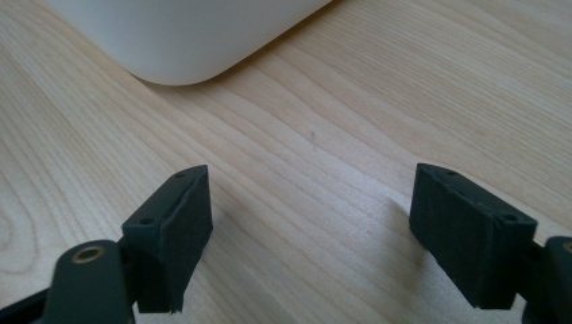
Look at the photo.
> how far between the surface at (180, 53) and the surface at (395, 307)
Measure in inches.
5.1
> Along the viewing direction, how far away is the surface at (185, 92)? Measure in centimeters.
14.6
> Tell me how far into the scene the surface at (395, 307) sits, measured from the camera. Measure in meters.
0.099
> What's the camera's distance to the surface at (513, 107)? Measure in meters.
0.142
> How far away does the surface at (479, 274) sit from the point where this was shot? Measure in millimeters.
65
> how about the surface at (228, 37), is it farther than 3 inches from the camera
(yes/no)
Yes.
